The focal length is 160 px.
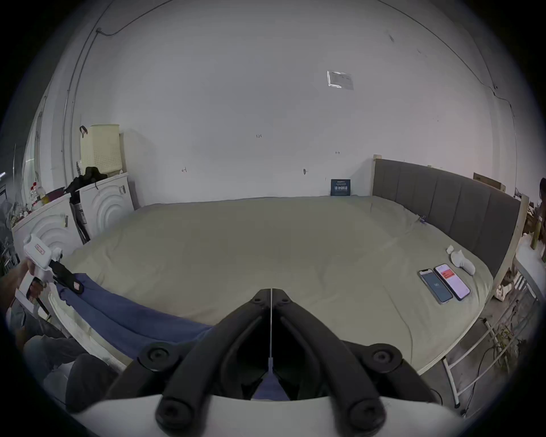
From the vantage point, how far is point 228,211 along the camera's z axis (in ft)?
3.092

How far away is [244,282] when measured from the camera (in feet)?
1.323

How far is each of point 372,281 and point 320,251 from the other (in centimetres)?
19.7

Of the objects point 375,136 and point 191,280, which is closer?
point 191,280

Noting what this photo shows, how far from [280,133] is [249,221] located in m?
0.754

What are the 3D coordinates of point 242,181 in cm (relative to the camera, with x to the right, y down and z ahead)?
(-24.2, -29.4, 123.3)

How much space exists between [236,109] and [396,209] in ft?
4.248

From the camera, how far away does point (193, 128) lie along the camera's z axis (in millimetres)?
1061

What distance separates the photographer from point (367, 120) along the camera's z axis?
104.5cm

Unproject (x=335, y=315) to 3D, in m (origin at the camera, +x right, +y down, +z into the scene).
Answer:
(0.136, 0.210, 0.293)

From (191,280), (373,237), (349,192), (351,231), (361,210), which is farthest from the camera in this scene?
(349,192)

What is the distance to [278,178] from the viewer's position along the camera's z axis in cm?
123.3

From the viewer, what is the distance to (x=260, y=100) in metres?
1.005

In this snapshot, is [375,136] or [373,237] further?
[375,136]

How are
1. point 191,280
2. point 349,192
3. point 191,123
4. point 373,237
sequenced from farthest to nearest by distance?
point 349,192
point 191,123
point 373,237
point 191,280

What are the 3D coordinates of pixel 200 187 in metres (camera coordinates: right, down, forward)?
(-0.601, -0.261, 1.242)

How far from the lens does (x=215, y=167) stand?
3.900ft

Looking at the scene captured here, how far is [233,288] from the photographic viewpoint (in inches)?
15.01

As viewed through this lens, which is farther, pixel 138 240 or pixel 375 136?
pixel 375 136

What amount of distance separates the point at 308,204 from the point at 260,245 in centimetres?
55.2

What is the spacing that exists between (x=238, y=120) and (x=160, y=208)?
92.4 centimetres

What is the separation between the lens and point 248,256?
50.8 cm

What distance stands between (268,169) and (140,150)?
123.6 cm
